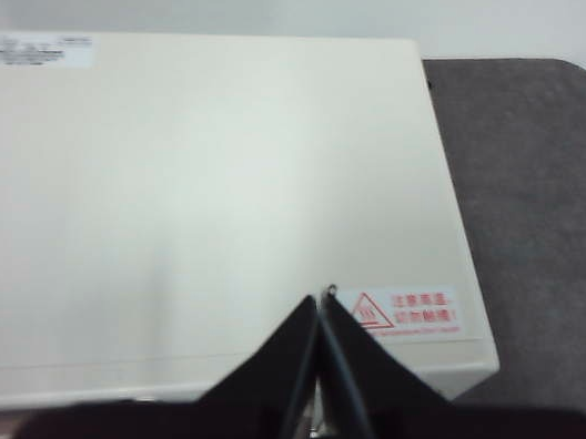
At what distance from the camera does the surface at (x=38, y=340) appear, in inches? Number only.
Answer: 7.9
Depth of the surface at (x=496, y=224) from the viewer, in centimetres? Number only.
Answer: 48.1
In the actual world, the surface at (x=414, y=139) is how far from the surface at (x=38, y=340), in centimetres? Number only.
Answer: 19.7
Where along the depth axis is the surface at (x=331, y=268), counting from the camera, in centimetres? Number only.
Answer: 22.2
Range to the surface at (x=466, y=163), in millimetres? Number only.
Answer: 517
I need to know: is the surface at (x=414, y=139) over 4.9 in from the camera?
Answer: Yes
